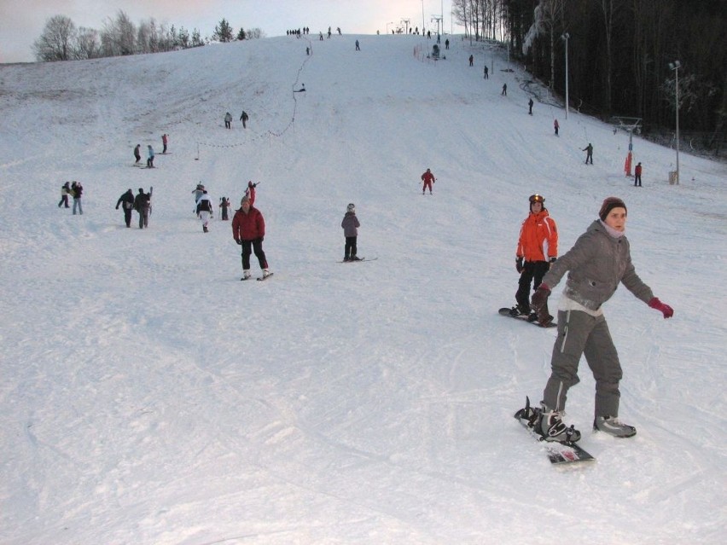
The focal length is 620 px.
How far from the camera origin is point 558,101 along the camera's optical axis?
47.2 meters

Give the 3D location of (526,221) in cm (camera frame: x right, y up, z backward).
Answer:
(202, 63, -766)

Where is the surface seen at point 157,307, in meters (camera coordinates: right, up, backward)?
(-3.11, -0.53, -9.35)

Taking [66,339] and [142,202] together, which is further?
[142,202]

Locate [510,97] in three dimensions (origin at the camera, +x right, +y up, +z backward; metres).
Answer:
(10.89, 12.94, -45.91)

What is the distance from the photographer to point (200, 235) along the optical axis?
17656 millimetres

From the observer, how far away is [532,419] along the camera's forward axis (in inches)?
180

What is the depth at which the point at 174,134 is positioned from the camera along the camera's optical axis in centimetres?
3734

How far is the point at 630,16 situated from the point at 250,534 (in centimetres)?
5848

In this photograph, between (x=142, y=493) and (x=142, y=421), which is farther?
(x=142, y=421)

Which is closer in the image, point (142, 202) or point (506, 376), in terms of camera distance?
point (506, 376)

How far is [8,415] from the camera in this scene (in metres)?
5.30

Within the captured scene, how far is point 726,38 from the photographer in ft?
157

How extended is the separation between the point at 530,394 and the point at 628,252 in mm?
1631

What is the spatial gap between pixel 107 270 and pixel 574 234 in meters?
11.4

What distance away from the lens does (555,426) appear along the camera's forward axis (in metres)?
4.30

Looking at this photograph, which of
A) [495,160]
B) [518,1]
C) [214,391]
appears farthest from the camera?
[518,1]

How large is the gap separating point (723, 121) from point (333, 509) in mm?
49665

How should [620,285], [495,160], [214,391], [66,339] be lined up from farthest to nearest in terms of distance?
[495,160], [620,285], [66,339], [214,391]

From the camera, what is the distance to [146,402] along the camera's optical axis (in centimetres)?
549

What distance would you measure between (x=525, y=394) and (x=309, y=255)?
9500 millimetres

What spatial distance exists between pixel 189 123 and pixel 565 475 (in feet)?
129

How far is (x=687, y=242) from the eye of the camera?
14.6 metres
